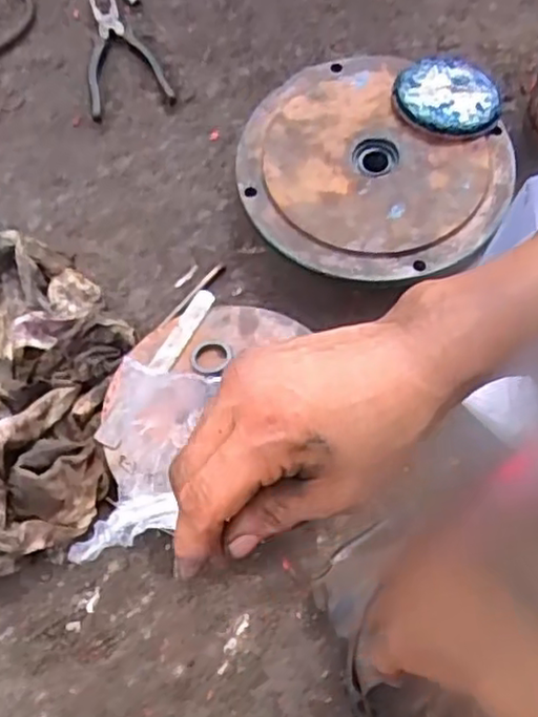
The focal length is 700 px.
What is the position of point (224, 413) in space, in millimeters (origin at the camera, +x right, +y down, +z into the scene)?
(-18, 26, 300)

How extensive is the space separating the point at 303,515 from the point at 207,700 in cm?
37.6

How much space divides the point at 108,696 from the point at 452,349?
0.489 metres

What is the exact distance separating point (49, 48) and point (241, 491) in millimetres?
854

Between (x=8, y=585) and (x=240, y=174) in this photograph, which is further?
(x=240, y=174)

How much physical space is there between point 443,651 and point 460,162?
0.585 m

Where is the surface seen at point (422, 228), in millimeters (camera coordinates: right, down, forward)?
(162, -127, 737)

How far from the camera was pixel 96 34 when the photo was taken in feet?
3.179

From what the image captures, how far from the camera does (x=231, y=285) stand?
0.799 m

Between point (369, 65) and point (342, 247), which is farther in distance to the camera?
point (369, 65)

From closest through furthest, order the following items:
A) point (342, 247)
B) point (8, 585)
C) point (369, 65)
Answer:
point (8, 585) → point (342, 247) → point (369, 65)

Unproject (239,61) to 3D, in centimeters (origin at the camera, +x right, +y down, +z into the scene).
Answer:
(-3.0, -35.4, 93.5)

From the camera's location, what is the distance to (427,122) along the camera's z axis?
78.4 centimetres

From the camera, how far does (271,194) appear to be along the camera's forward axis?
2.529ft

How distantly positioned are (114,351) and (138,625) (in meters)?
0.275

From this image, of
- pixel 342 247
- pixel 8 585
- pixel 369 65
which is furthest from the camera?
pixel 369 65

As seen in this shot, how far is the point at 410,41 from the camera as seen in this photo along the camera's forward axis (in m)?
0.923

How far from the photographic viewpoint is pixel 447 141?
78.1 cm

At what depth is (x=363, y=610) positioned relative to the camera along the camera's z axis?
54.4cm

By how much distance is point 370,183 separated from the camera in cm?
77.0

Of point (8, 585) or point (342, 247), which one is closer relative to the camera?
point (8, 585)

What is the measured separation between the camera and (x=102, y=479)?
0.685 metres

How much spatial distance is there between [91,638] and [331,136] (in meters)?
0.574
